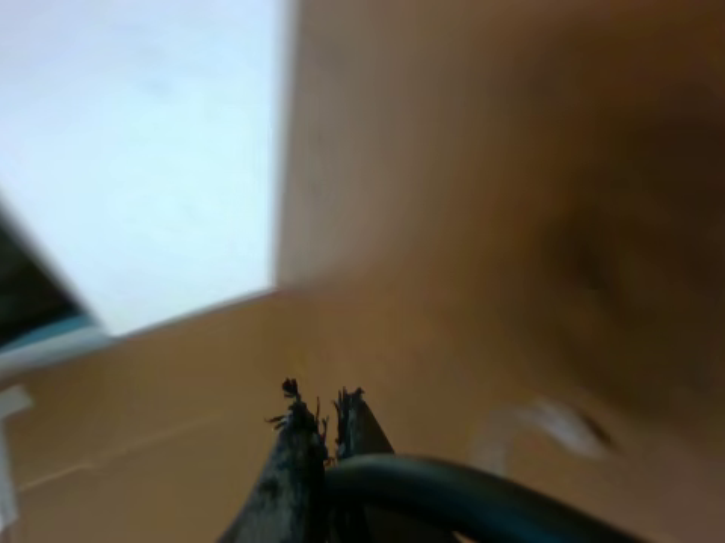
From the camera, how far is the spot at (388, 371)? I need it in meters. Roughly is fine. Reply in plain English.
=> The spot at (388, 371) appears at a camera distance of 0.53 m.
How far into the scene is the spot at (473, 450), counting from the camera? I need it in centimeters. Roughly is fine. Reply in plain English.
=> The spot at (473, 450) sits 40 cm from the camera.
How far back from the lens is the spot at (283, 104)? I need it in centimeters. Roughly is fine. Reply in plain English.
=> The spot at (283, 104) sits 58 cm from the camera.
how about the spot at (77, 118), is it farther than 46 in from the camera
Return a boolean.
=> false
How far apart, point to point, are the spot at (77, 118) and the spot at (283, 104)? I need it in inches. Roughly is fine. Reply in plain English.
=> Straight-line distance, the spot at (77, 118) to the spot at (283, 104): 9 in.
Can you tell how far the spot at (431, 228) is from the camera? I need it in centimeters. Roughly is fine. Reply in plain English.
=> The camera is separated from the spot at (431, 228) by 36 cm.
